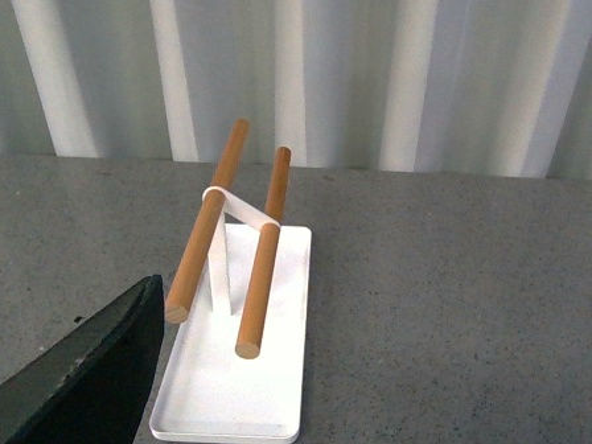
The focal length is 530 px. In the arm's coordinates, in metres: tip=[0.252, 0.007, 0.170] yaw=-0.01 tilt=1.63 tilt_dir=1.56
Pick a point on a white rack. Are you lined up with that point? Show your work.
White rack: at (237, 370)
Going straight down, the gripper lands: below the picture
Error right in the picture ≈ -0.073 m
Error up in the picture ≈ 0.228 m
Picture right, in the arm's axes = (cos(yaw), sin(yaw)) = (cos(-0.01), sin(-0.01)) = (1.000, -0.010)
Picture up, in the arm's axes = (-sin(yaw), cos(yaw)) = (0.010, 1.000)
Move = error right × picture right + error up × picture up = -0.073 × (1.000, -0.010) + 0.228 × (0.010, 1.000) = (-0.071, 0.229) m
Goal = tip + move = (0.252, 0.007) + (-0.071, 0.229) = (0.181, 0.236) m
Distance to move = √((-0.071)² + 0.229²) = 0.240 m
Lined up (within 0.02 m)? 0.240 ≥ 0.02, so no
